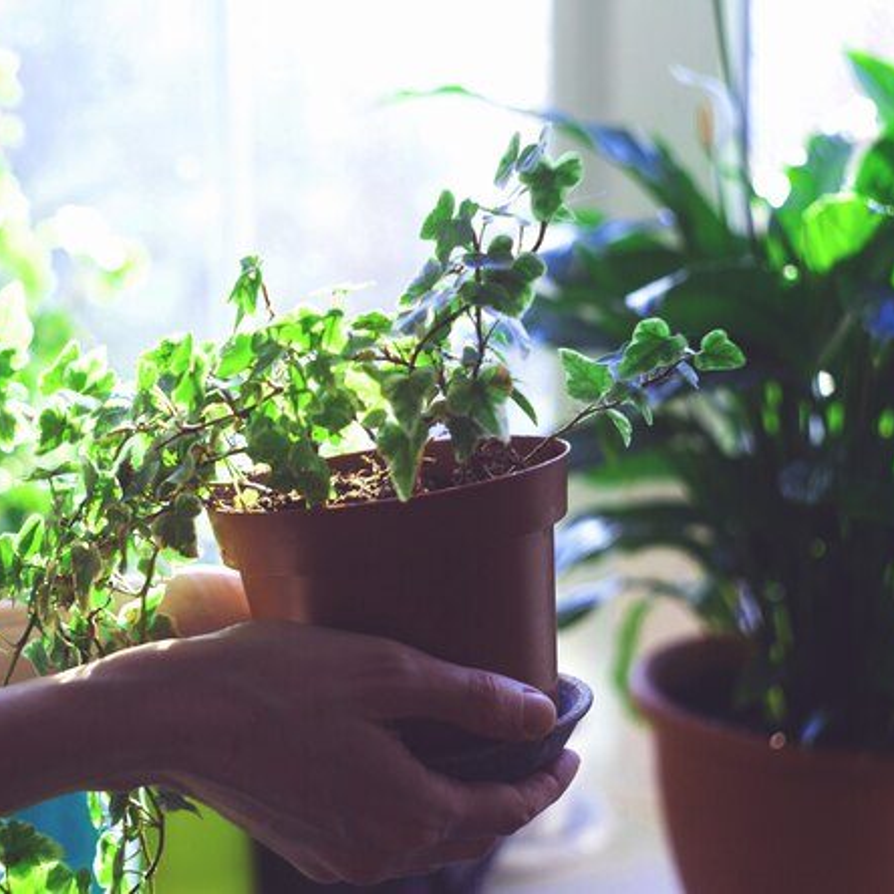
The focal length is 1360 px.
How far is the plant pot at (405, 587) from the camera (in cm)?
61.0
